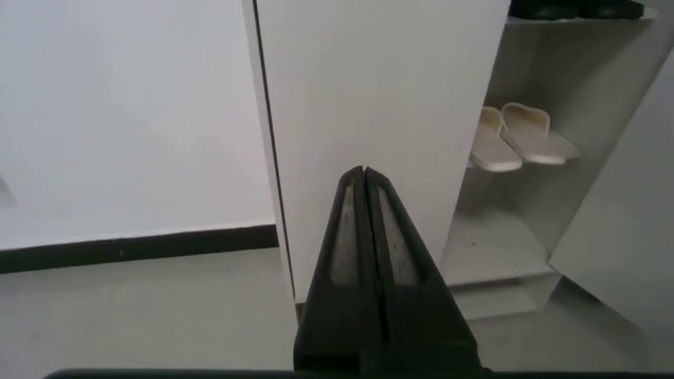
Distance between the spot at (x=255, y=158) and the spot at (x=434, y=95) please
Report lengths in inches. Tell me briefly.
About 16.9 inches, straight-line.
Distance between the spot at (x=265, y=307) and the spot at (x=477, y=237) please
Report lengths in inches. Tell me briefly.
About 17.8 inches, straight-line.
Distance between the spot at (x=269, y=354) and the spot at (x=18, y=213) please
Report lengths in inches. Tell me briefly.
About 23.0 inches, straight-line.
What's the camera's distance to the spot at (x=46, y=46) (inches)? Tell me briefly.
20.9 inches or so.
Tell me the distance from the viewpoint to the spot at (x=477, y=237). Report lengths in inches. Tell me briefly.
26.7 inches.
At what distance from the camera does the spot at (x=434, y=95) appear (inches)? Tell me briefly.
Around 14.2 inches.
